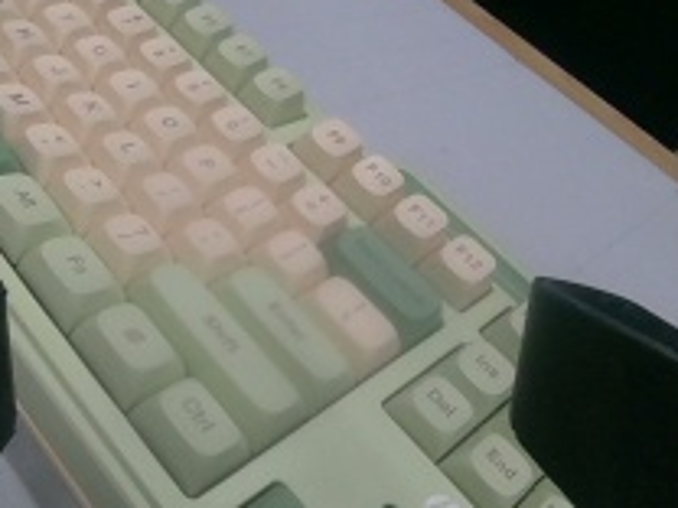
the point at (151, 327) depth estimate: 157 mm
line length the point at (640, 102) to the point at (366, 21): 1446 mm
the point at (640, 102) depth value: 1703 mm
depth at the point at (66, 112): 197 mm
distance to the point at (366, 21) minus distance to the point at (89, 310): 258 mm
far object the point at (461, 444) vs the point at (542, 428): the point at (461, 444)
